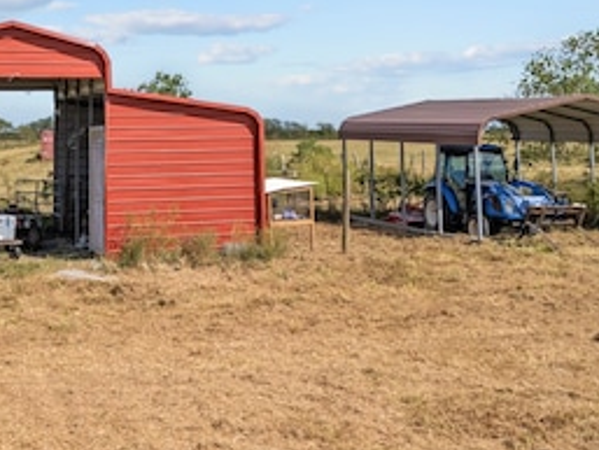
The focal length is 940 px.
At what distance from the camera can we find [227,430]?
6.85 meters

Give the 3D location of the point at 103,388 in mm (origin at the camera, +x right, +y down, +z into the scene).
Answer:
(-1649, 1376, 7849)

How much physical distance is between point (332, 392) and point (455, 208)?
12628mm

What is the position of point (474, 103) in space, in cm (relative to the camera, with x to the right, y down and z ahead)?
(380, -270, 2147)

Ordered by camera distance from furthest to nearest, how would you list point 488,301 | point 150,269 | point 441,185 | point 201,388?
point 441,185
point 150,269
point 488,301
point 201,388

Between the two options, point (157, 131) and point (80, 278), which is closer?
point (80, 278)

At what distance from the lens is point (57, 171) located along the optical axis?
19774 mm

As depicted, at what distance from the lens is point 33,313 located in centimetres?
1090

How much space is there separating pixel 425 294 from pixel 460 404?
508 centimetres

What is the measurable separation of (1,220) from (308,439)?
10432 mm

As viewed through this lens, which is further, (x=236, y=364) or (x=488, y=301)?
(x=488, y=301)

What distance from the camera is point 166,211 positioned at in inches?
651

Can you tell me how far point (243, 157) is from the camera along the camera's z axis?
677 inches

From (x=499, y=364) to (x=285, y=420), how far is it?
2.73 meters

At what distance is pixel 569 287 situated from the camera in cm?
1311

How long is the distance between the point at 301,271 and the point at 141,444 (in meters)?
8.17

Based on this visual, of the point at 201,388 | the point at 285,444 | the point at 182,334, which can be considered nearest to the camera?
the point at 285,444

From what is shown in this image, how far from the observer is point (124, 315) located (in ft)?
36.1

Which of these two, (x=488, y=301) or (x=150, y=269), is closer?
(x=488, y=301)

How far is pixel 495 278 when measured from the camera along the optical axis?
1395cm

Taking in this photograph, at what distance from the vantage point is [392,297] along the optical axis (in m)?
12.4

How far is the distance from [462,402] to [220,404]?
189 centimetres

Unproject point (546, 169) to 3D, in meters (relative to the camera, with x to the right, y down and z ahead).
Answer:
(8.62, -2.03, 34.94)
